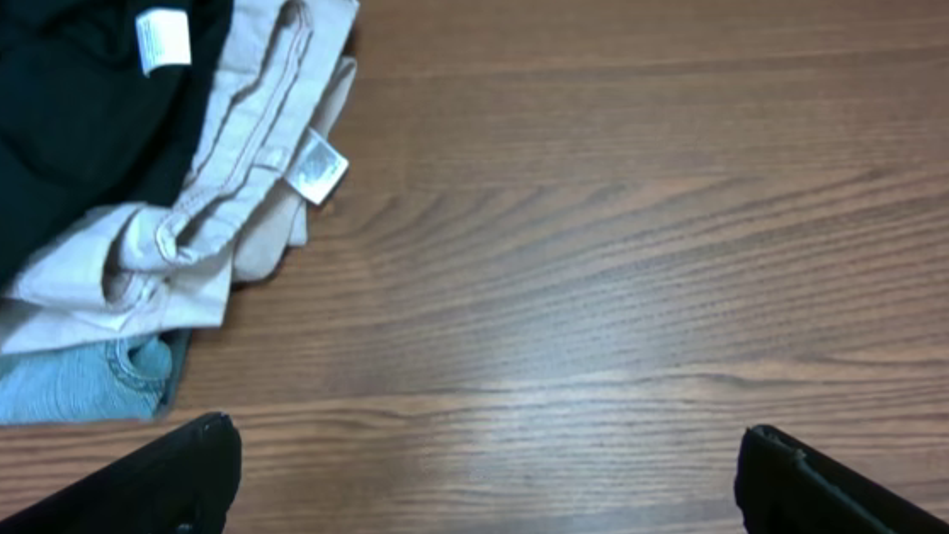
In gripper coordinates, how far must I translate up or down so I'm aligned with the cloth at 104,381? 10.1 cm down
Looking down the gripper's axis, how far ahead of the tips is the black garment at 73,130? 17.8 cm
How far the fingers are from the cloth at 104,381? 25.3 cm
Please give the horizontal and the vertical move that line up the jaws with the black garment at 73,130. 19.2 cm to the left and 1.1 cm up
